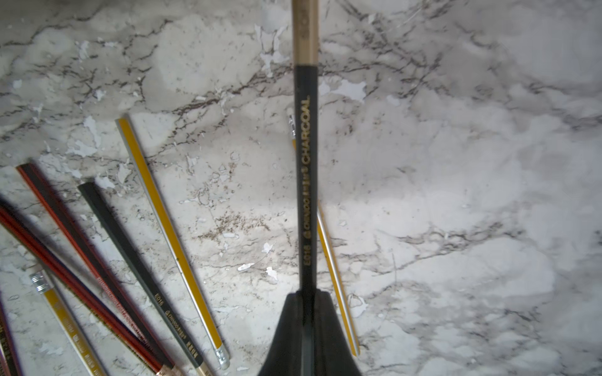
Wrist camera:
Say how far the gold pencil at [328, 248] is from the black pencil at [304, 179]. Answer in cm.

The Euclidean distance from the gold pencil at [328, 248] to the black pencil at [304, 179] measures 10.3 cm.

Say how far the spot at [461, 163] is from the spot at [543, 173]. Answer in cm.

The Euclidean distance from the spot at [461, 163] to the spot at [543, 173] measures 6.6 cm.

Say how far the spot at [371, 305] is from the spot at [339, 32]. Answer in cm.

The Euclidean distance from the spot at [371, 305] to the spot at [339, 32] measures 18.9 cm.

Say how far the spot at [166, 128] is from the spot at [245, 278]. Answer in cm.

The Euclidean distance from the spot at [166, 128] to the spot at [245, 278] measures 11.5 cm.

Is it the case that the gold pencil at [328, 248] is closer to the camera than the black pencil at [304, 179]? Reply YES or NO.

NO

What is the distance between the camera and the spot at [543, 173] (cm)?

The spot at [543, 173] has a depth from the camera of 15.9 cm.

